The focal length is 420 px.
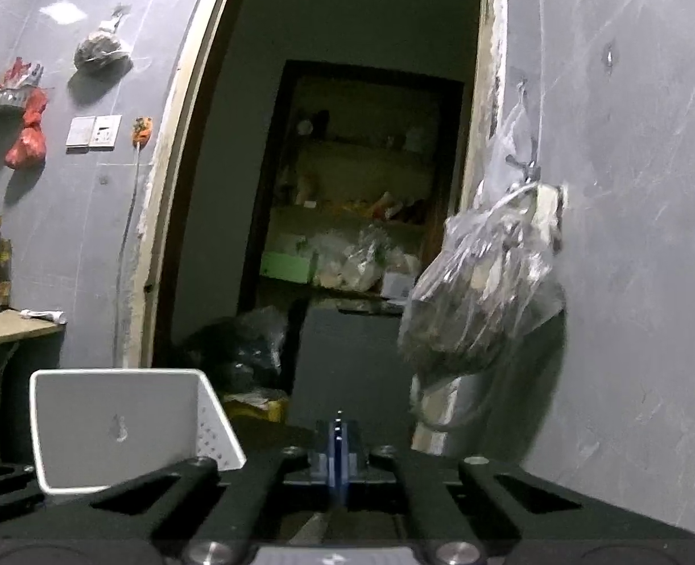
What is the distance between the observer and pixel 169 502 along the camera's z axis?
65 millimetres

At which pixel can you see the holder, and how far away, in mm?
(125, 424), 231 mm

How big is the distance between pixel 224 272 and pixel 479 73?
158.1 centimetres

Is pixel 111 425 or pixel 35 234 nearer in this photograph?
pixel 111 425

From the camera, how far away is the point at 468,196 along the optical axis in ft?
2.905

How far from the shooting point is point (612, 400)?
407 millimetres

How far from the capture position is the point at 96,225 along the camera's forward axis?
91.5 cm

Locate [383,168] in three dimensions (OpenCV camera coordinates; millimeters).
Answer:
(186, -600, 2148)

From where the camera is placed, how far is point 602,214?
51.5cm

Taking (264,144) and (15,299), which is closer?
(15,299)

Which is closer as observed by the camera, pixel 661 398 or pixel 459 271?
pixel 661 398

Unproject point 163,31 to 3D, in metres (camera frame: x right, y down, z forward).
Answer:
(-0.476, -0.683, 0.900)

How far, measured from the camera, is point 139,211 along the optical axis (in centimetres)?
91.0

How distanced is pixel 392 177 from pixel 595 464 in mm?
1898

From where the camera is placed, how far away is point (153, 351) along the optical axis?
38.76 inches

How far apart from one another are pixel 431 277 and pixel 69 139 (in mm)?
1006

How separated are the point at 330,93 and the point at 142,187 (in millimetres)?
1575

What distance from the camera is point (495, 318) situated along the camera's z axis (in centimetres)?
54.8
